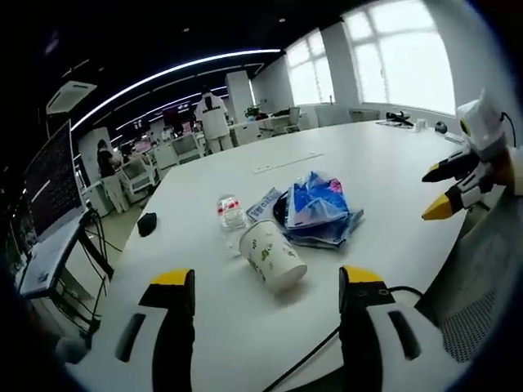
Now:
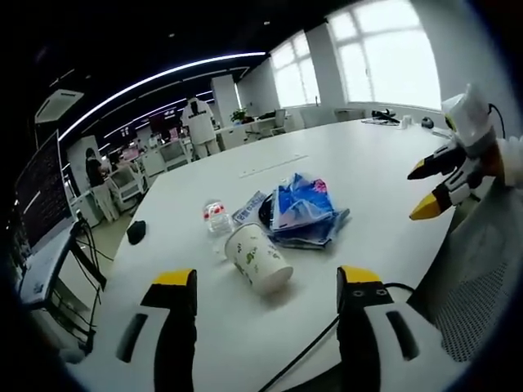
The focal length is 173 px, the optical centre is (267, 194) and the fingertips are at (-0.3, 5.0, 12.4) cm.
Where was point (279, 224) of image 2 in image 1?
[294, 222]
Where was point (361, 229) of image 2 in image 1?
[374, 231]
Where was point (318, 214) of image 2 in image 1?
[334, 213]
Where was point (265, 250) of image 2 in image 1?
[280, 247]
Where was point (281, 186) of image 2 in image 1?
[296, 184]
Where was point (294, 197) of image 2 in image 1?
[310, 195]
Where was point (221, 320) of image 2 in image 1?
[231, 316]
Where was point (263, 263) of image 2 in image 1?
[278, 260]
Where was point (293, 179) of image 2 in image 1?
[309, 177]
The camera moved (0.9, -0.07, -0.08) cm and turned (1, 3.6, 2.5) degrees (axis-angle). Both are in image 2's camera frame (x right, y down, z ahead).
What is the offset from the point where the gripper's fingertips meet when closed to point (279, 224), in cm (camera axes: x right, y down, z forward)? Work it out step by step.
Same point in image 1: (294, 222)
Lens distortion: small
Without the rotation = (294, 222) rotated by (-1, -3.6, -2.5) degrees = (284, 224)
Disparity in x = 284 - 279 = 5 px, too small to triangulate
Estimated depth ≈ 26.6 cm
Right of the camera = (x - centre x) * depth / focal length = (279 - 267) * 26.6 / 173 = 1.8 cm
Down from the camera = (y - centre y) * depth / focal length = (224 - 194) * 26.6 / 173 = 4.6 cm
From the fingertips = (right, down, depth) - fingertips = (1.8, 4.6, 26.6) - (-0.3, 5.0, 12.4) = (2.1, -0.4, 14.2) cm
Would the fingertips close on that exact spot? no
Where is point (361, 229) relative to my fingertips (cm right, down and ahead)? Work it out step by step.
Same point in image 1: (374, 231)
Lens distortion: too large to triangulate
Estimated depth ≈ 26.9 cm
Right of the camera ≈ 16.8 cm
Down from the camera ≈ 6.2 cm
From the fingertips = (right, down, depth) - fingertips = (16.8, 6.2, 26.9) - (-0.3, 5.0, 12.4) = (17.1, 1.2, 14.5) cm
Would the fingertips close on that exact spot? no
